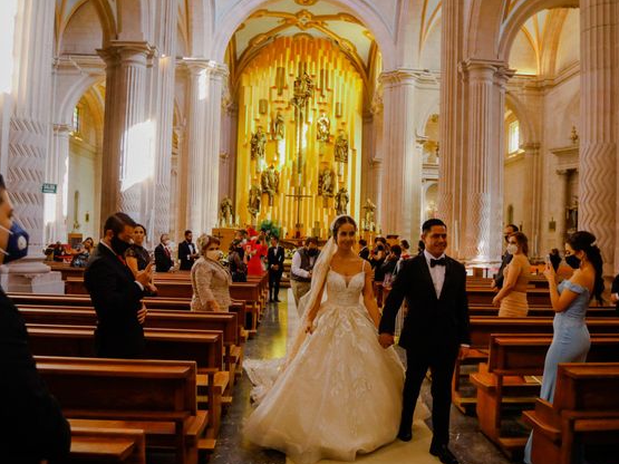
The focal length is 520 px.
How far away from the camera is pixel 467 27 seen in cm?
1417

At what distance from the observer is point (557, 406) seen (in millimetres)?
3352

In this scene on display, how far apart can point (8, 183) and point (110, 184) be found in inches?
207

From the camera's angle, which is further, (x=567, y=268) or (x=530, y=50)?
(x=530, y=50)

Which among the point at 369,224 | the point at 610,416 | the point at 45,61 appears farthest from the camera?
the point at 369,224

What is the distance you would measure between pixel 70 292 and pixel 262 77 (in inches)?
1025

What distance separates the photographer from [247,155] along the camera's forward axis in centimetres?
3205

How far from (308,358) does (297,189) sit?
1074 inches

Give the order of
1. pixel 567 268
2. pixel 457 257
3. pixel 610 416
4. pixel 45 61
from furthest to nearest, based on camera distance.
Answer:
pixel 457 257, pixel 45 61, pixel 567 268, pixel 610 416

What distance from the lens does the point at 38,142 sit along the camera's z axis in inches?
270

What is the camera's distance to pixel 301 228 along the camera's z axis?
30.6 m

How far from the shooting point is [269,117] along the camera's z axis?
105ft

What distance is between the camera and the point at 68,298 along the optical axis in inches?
247

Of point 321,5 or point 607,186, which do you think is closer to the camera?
point 607,186

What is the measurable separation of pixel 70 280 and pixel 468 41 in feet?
37.5

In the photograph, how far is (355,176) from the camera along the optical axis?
32.2 metres

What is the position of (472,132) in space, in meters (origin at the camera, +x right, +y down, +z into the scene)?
(4.33, -2.65, 13.92)

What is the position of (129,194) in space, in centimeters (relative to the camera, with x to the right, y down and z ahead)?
(-402, -83, 1187)

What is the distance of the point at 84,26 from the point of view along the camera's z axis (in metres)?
21.5

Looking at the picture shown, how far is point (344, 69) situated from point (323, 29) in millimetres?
3123

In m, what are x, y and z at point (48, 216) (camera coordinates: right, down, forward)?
(-10.27, -0.59, 20.93)

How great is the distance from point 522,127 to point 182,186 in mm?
14841

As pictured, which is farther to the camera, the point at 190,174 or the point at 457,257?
the point at 190,174
